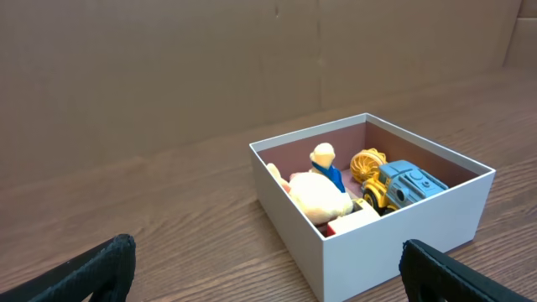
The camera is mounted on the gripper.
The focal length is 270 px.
teleop check: sideways distance from claw to the box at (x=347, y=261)? Estimate: 0.065 meters to the right.
In the robot's wrist image, does the tool tip move up or down to aim at the box? Go down to aim at the box.
What's the camera depth reading for the box? 0.225 meters from the camera.
